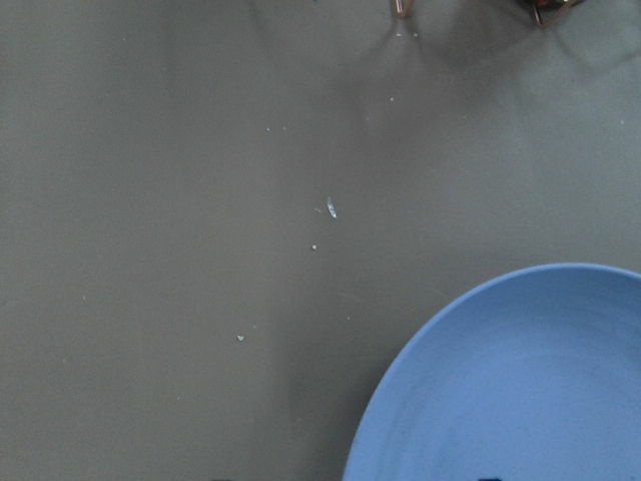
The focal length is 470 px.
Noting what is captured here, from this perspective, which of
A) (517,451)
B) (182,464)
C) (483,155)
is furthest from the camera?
(483,155)

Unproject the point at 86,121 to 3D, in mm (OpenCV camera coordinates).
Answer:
(-107, -56, 213)

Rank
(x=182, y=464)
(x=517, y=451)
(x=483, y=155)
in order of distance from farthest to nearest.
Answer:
(x=483, y=155) > (x=517, y=451) > (x=182, y=464)

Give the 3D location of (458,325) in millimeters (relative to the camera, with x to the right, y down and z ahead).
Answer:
(59, 35, 199)

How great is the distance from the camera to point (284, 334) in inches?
8.12

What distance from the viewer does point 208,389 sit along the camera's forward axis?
0.195 meters

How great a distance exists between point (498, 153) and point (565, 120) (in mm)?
50

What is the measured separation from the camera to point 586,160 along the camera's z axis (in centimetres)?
26.0

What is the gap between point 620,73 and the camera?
0.281 meters

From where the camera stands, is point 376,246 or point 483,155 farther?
point 483,155

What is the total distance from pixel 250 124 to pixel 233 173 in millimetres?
27

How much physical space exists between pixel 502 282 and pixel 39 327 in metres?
0.192

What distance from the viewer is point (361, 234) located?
0.224 metres

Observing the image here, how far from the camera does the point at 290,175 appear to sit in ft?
0.738

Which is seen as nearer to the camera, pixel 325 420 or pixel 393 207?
pixel 325 420

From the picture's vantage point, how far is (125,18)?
23.0 cm

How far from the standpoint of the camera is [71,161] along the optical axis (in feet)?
0.681

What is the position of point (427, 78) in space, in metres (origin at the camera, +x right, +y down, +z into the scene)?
(0.058, -0.090, 0.254)

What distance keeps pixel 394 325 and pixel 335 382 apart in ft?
0.124

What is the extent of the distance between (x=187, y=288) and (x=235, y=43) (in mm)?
127

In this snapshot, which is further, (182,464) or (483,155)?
(483,155)

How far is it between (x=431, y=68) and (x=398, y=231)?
3.81 inches

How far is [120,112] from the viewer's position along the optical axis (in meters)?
0.217
